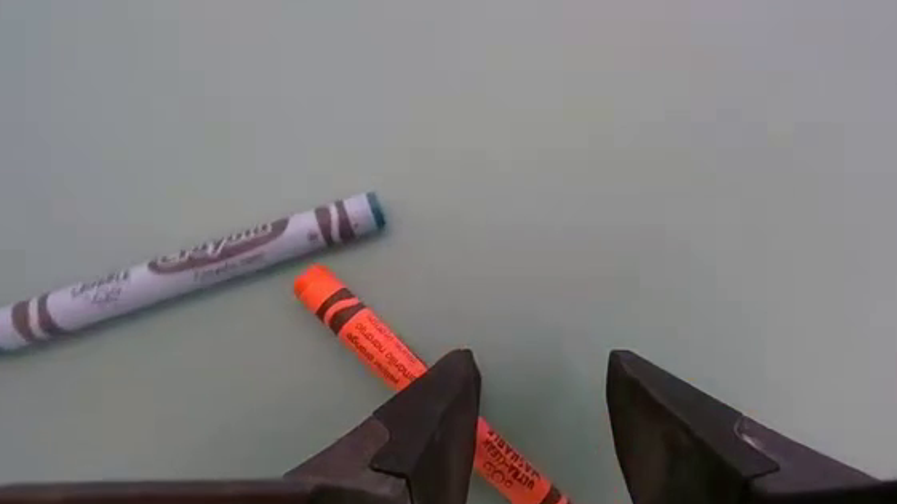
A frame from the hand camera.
1. Suppose a toss meant for the orange crayon near <374, 343> hit the blue-grey crayon near <178, 269> instead. Did it go wide to the right or left of the target, as seen by the camera?
(a) left (b) right
a
2. If this photo were printed on thin paper and viewed from the printed side, on which side would the blue-grey crayon near <178, 269> be: left or right?
(a) left (b) right
a
